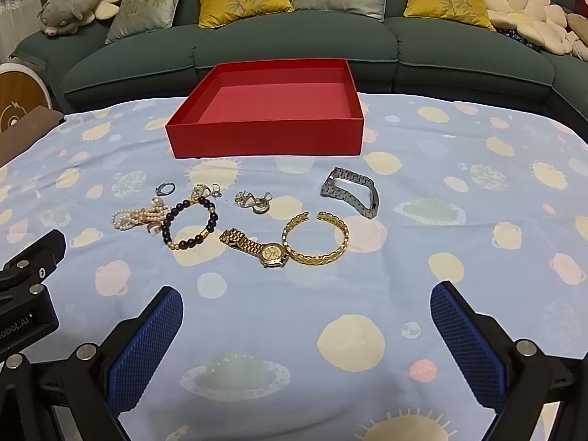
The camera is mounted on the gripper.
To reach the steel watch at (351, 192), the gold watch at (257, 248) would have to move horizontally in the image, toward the right.
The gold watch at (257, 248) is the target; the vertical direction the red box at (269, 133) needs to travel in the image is down.
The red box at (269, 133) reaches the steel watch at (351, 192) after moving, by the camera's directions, 8.8 centimeters to the right, 6.9 centimeters down and 3.5 centimeters back.
